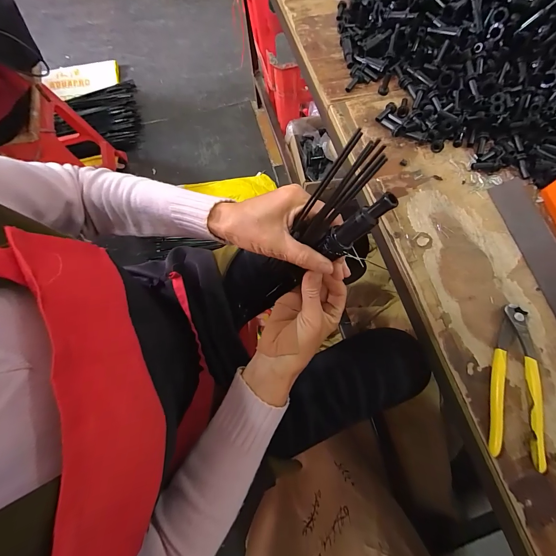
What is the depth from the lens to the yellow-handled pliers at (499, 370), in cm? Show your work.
Edge pixels: (526, 311), (537, 470)
True size across the line of sight ~ 18.2 cm
Apparent size = sqrt((537 - 526)**2 + (470 - 311)**2) = 159 px
Focal length ~ 280 px
Distance = focal length * true size / apparent size = 280 * 18.2 / 159 = 32.1 cm
